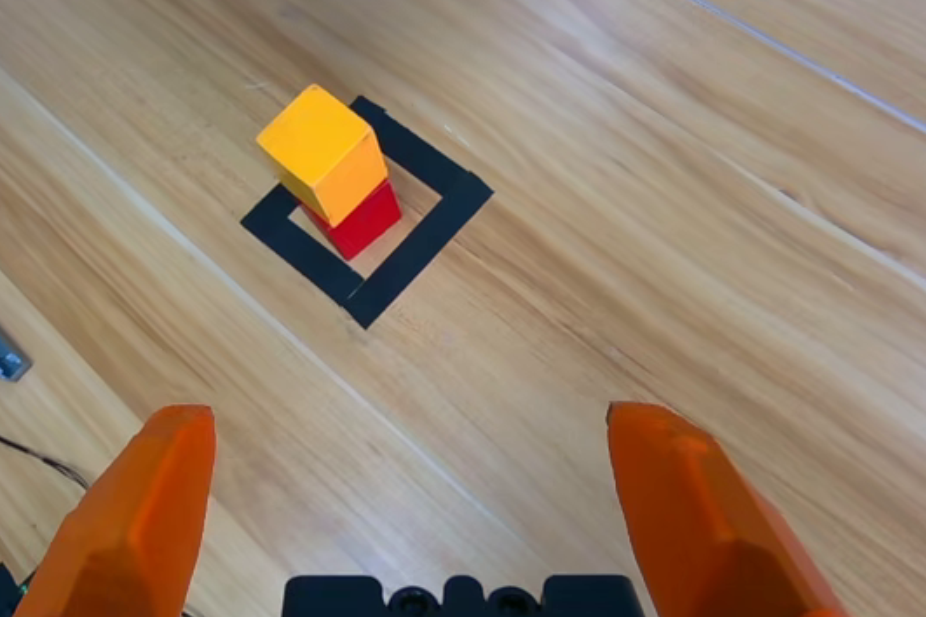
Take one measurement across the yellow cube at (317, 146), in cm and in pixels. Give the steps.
True size: about 5.3 cm
Edge pixels: (282, 111), (366, 194)
Size in pixels = sqrt((366 - 282)^2 + (194 - 111)^2) = 118 px
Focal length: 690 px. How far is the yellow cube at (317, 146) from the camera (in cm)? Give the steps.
Depth = focal length * true size / size in pixels = 690 * 5.3 / 118 = 31.0 cm
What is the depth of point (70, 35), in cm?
44.5
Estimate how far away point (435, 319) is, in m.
0.357
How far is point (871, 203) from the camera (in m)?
0.329
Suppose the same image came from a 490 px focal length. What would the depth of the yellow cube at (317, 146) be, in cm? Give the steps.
Depth = focal length * true size / size in pixels = 490 * 5.3 / 118 = 22.0 cm
